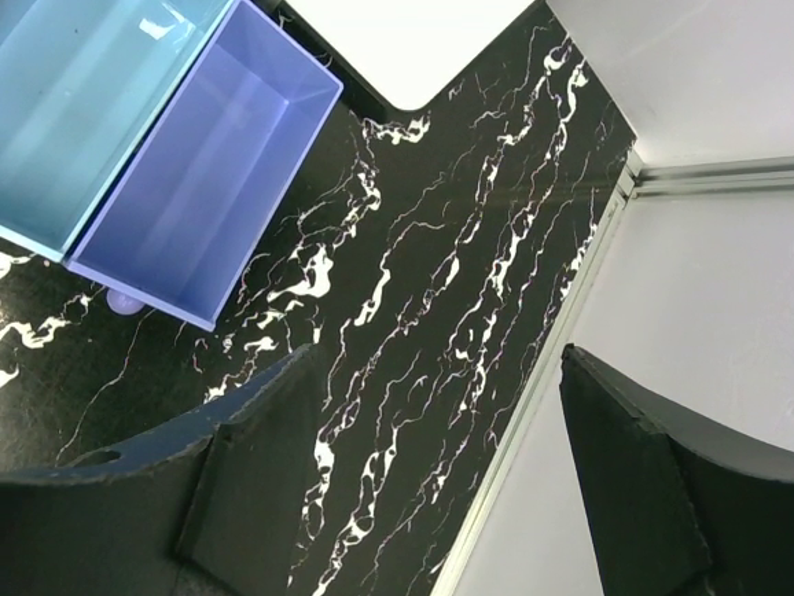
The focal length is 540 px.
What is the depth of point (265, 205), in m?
0.317
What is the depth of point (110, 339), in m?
0.325
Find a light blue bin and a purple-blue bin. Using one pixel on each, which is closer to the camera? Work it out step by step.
Light blue bin: pixel (105, 29), depth ≈ 30.8 cm
Purple-blue bin: pixel (175, 232), depth ≈ 33.9 cm
Comparison: 30.8 < 33.9
Answer: light blue bin
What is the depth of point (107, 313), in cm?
32.4
